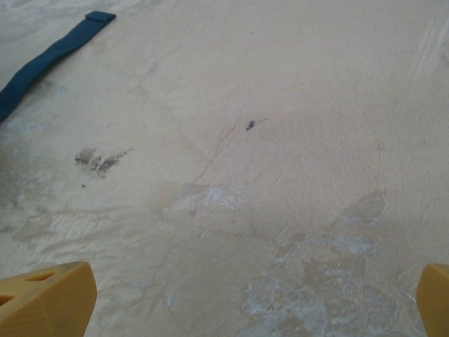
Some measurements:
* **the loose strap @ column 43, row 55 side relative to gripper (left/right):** left
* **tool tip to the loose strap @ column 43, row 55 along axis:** 20.7 cm
